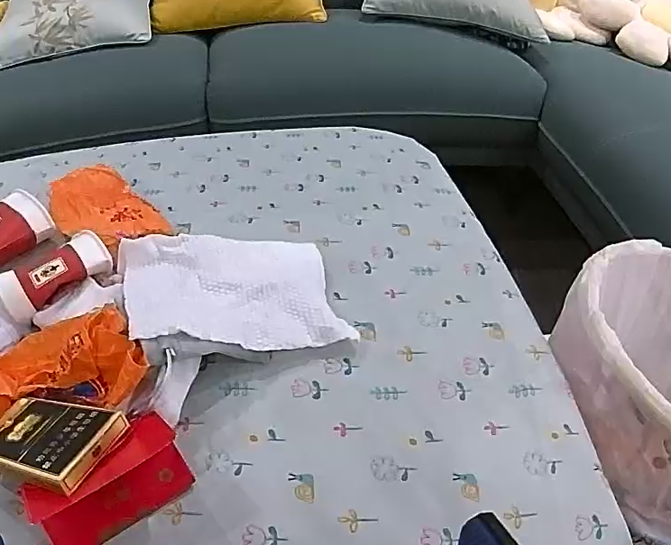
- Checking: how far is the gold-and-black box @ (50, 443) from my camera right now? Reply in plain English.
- The gold-and-black box @ (50, 443) has a depth from the camera of 258 millimeters.
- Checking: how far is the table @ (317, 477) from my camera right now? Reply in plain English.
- The table @ (317, 477) has a depth from the camera of 304 millimeters.
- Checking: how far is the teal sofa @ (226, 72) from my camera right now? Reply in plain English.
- The teal sofa @ (226, 72) has a depth from the camera of 1025 millimeters.
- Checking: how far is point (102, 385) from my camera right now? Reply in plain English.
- Point (102, 385) has a depth from the camera of 315 millimeters.
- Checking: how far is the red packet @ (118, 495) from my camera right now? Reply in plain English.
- The red packet @ (118, 495) has a depth from the camera of 258 millimeters.
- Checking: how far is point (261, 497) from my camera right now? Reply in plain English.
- Point (261, 497) has a depth from the camera of 290 millimeters.
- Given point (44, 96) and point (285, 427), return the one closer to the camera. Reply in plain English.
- When point (44, 96) and point (285, 427) are compared by distance to the camera, the closer is point (285, 427).
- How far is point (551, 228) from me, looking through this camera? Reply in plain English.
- Point (551, 228) sits 1350 millimeters from the camera.
